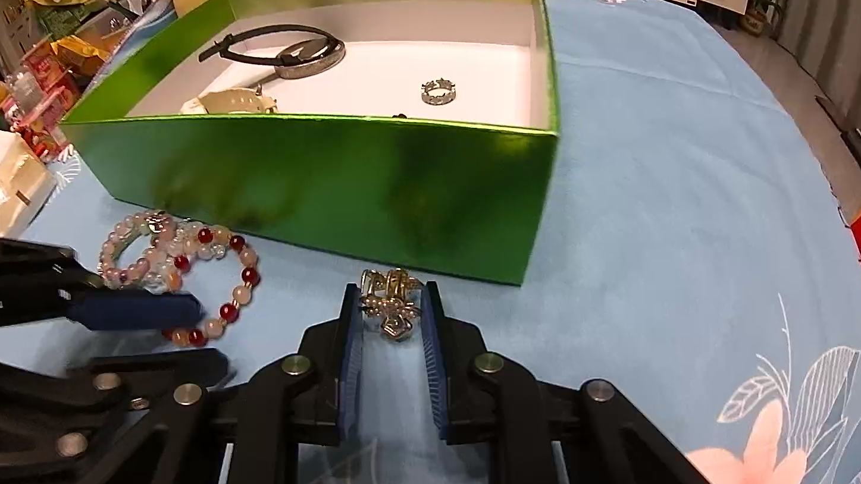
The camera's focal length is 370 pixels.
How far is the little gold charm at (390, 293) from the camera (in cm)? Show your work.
Physical span ~ 2.5 cm
Edge pixels: (386, 338), (393, 269)
Span in pixels = sqrt((393 - 386)**2 + (338 - 269)**2) = 69 px
Distance from the camera = focal length * physical span / span in pixels = 370 * 2.5 / 69 = 13.4 cm
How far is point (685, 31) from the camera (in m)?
0.269
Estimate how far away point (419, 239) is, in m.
0.126
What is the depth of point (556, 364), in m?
0.111
